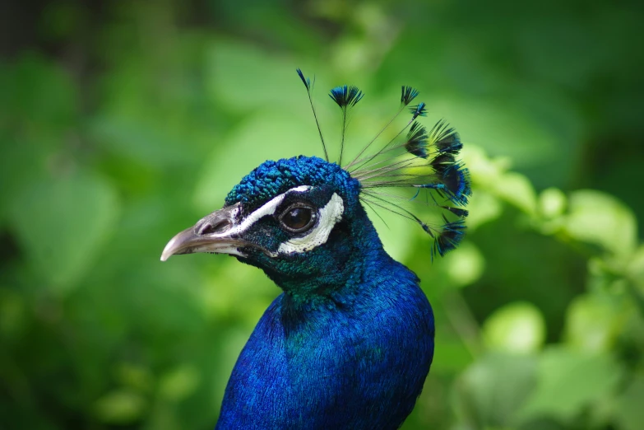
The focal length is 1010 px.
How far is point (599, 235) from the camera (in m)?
0.501
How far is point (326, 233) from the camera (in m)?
0.402
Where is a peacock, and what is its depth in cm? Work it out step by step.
Pixel: (336, 274)
Edges: (292, 427), (403, 86)
Span in the image = √((403 − 292)² + (427 − 86)²) = 359 px
Physical span ≈ 14.5 cm
Depth = focal length × physical span / span in the image = 1010 × 14.5 / 359 = 40.8 cm
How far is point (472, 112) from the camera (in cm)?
60.5
